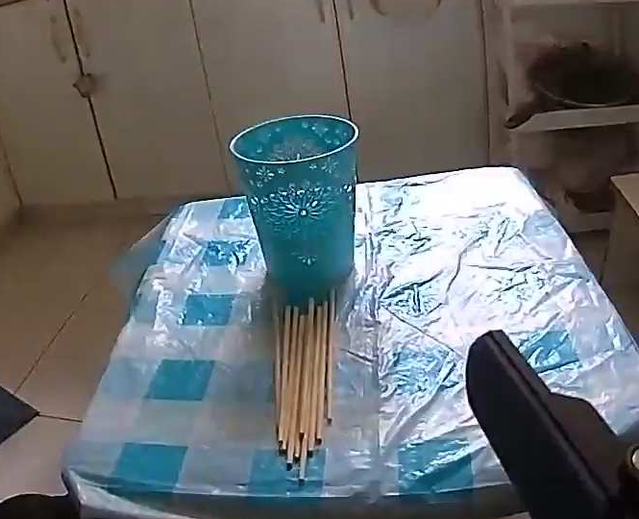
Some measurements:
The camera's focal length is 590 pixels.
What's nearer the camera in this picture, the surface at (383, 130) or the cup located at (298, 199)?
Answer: the cup located at (298, 199)
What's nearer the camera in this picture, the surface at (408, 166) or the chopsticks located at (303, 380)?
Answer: the chopsticks located at (303, 380)
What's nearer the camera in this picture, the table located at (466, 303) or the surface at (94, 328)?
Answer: the table located at (466, 303)
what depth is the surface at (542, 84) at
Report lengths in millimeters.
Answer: roughly 1284 mm
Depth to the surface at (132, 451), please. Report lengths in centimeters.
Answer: roughly 46 cm
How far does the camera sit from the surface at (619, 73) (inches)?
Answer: roughly 49 in
